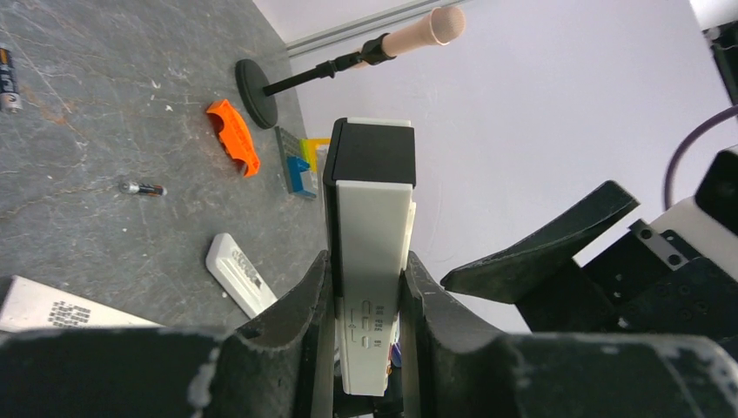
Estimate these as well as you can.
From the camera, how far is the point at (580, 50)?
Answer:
The point at (580, 50) sits about 0.869 metres away.
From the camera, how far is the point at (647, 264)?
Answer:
The point at (647, 264) sits about 0.215 metres away.
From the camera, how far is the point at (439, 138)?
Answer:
The point at (439, 138) sits about 0.901 metres away.
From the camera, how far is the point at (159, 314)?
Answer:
The point at (159, 314) sits about 0.303 metres away.
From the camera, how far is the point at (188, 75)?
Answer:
The point at (188, 75) sits about 0.438 metres away.
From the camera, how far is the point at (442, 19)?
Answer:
The point at (442, 19) sits about 0.494 metres away.
